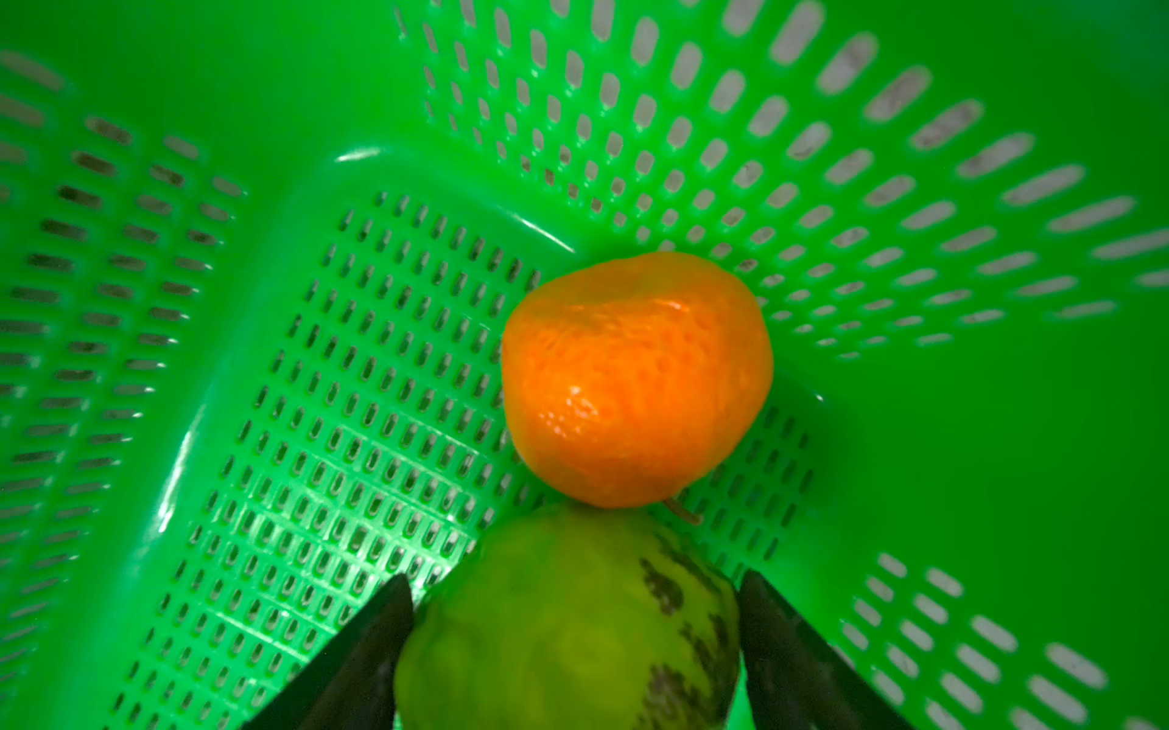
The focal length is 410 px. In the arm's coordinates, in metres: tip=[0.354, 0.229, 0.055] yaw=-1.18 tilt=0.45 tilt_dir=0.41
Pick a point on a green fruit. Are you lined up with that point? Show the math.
Green fruit: pixel (568, 627)
Going straight down, the gripper lands at: (578, 595)
Offset right in the image ~ -0.002 m
Offset up in the image ~ 0.008 m, after correcting for the viewing angle (in raw pixels, the point is below the landing spot)
Image right, in the arm's axes = (cos(yaw), sin(yaw)) = (cos(-1.18), sin(-1.18)) = (0.381, -0.925)
Image up, in the arm's axes = (-sin(yaw), cos(yaw)) = (0.925, 0.381)
Move = offset right * image right + offset up * image up = -0.002 * (0.381, -0.925) + 0.008 * (0.925, 0.381) = (0.007, 0.005) m
New position = tip + move = (0.354, 0.229) + (0.007, 0.005) = (0.361, 0.234) m
Distance to move = sqrt(0.007**2 + 0.005**2) = 0.009 m
Lined up (within 0.02 m)? 0.009 < 0.02, so yes
